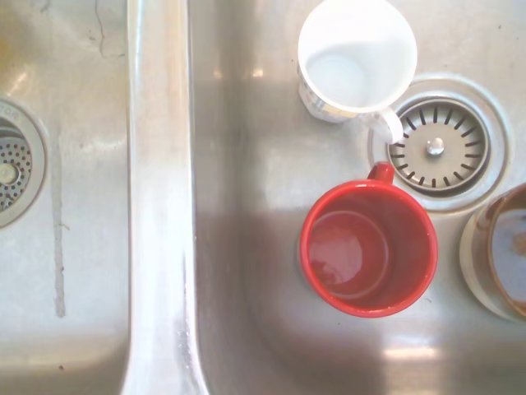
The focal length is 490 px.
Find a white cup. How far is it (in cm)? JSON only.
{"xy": [357, 45], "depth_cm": 40.9}
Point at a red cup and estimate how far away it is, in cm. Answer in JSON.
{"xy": [370, 247], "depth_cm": 42.8}
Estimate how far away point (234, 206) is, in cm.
40.0
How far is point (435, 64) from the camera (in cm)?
44.3
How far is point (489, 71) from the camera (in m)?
0.443
